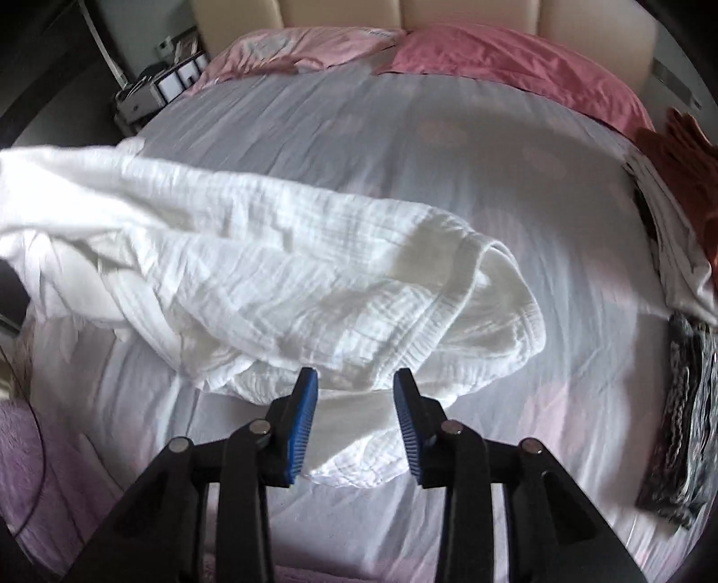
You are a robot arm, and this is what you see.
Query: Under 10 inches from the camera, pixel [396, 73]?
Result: Nope.
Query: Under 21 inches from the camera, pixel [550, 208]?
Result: Yep.
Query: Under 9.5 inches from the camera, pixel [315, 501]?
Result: Yep.
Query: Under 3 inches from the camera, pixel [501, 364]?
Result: Nope.
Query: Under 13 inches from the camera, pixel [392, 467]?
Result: Yep.
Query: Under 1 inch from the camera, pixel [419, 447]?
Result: Nope.
